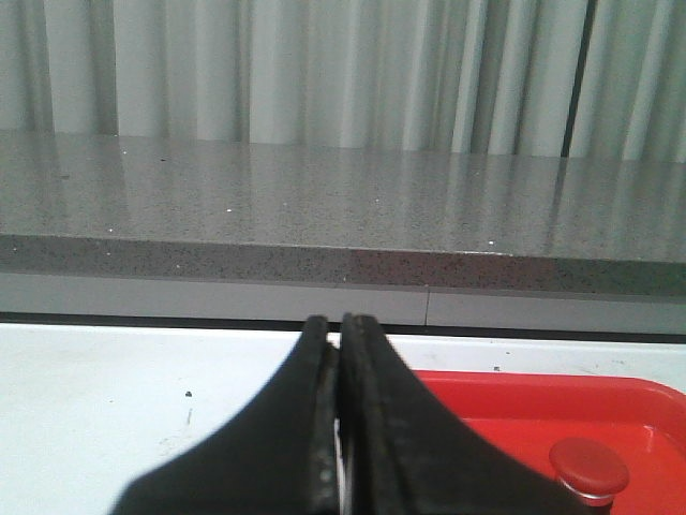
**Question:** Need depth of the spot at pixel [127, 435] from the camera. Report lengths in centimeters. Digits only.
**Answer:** 39.2

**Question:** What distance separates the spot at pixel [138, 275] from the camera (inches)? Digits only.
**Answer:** 21.1

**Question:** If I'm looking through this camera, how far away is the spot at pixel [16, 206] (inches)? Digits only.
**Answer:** 24.0

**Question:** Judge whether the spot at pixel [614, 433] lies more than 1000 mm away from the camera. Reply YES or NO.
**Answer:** NO

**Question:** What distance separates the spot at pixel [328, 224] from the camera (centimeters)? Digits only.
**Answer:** 59.5

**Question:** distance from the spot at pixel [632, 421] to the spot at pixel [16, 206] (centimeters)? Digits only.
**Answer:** 66.1

